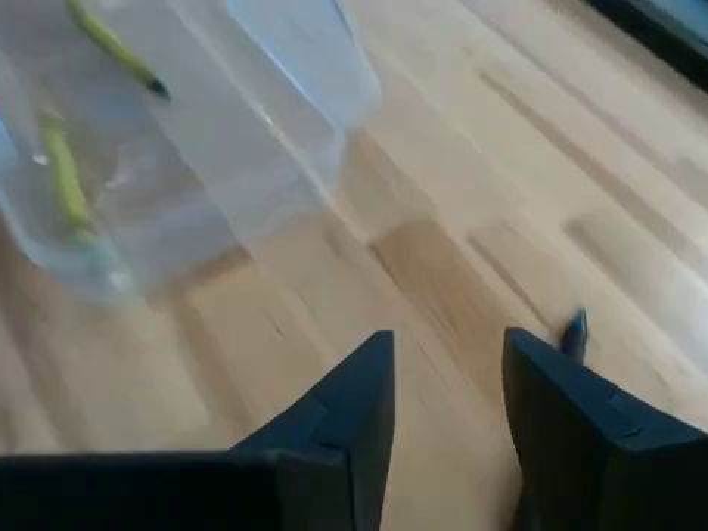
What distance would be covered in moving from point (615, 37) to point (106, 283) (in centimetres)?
35.6

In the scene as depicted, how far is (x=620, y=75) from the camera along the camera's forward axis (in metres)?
0.304

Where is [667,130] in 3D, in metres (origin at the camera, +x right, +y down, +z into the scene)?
(0.195, -0.084, 0.279)

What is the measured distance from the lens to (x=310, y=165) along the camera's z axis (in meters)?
0.244

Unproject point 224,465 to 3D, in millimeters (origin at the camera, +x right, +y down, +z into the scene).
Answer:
(-10, 15, 37)

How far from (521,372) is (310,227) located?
0.502 feet

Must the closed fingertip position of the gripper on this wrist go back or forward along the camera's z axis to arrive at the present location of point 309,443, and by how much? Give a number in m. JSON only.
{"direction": "back", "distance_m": 0.047}

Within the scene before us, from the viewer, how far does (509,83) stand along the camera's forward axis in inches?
11.43

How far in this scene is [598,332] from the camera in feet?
0.674

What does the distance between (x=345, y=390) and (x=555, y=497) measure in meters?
0.037

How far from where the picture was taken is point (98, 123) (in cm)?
24.9

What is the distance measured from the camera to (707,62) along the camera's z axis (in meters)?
0.303

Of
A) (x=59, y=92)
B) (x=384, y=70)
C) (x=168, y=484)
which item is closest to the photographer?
(x=168, y=484)

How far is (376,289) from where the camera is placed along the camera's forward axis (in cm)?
21.0

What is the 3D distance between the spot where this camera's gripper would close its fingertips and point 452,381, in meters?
0.090

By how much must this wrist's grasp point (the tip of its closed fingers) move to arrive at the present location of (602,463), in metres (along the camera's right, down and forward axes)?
(0.010, 0.006, -0.050)

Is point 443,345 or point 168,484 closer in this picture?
point 168,484

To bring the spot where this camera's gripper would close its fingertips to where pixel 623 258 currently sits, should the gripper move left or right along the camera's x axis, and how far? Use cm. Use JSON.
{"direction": "right", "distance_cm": 11.3}

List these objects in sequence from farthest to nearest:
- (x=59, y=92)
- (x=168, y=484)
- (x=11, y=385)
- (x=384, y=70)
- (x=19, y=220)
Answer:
(x=384, y=70) > (x=59, y=92) > (x=19, y=220) > (x=11, y=385) > (x=168, y=484)

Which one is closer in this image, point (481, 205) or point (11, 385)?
point (11, 385)

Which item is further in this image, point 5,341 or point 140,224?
point 140,224

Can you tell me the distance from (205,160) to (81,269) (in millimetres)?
74

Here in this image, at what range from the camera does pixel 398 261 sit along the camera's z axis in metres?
0.218

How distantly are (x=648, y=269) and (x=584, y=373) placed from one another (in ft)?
0.603

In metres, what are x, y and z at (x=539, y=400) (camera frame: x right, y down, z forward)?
(0.031, 0.022, 0.077)

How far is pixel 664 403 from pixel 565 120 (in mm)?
169

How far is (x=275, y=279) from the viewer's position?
21.0 centimetres
